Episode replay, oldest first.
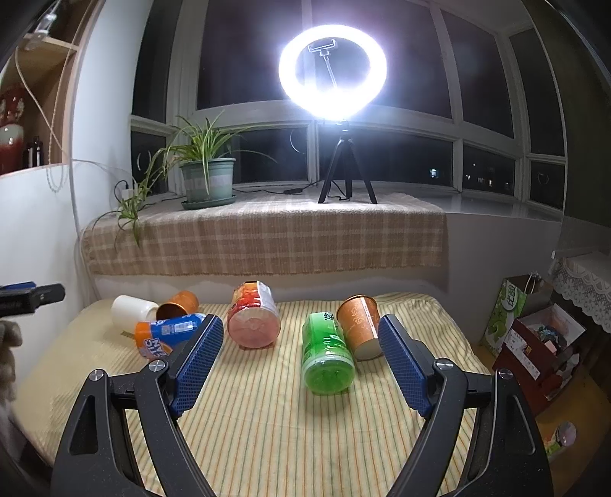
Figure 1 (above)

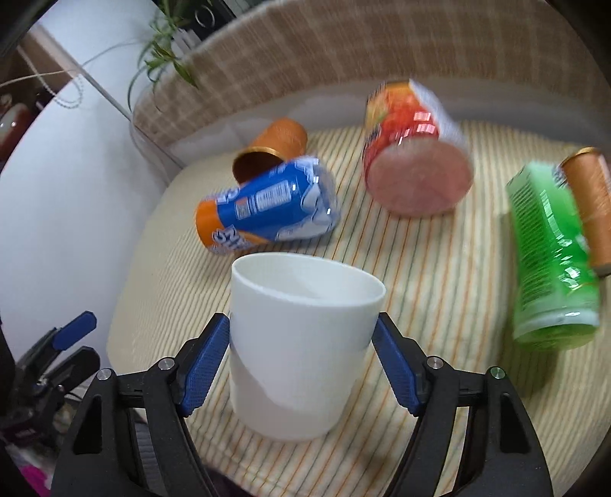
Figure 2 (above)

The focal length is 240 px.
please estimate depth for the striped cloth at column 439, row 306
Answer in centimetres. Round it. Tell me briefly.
14 centimeters from the camera.
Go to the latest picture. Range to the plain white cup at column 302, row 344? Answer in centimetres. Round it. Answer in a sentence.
The depth is 8 centimeters.
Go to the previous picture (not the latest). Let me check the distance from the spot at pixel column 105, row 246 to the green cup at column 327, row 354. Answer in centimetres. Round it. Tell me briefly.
About 57 centimeters.
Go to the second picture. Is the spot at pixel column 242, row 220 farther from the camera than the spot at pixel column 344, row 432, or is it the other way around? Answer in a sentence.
It would be the spot at pixel column 242, row 220.
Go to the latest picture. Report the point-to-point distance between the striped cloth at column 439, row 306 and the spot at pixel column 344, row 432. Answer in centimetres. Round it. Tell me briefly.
Estimated: 11 centimeters.
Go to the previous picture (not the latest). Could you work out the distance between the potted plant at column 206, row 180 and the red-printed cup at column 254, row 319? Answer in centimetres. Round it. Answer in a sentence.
The distance is about 30 centimeters.
